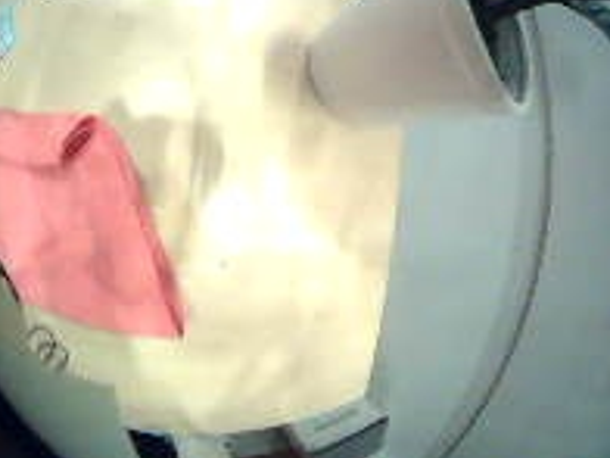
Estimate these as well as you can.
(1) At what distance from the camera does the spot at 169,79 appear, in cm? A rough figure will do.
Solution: roughly 19 cm
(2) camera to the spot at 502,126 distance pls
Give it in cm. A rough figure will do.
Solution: roughly 48 cm
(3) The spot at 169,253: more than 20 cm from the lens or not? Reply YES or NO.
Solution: YES
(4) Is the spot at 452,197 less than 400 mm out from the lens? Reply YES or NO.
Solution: NO
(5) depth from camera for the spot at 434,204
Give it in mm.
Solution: roughly 753 mm
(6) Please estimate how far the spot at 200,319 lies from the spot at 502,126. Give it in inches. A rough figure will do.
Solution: roughly 32 in
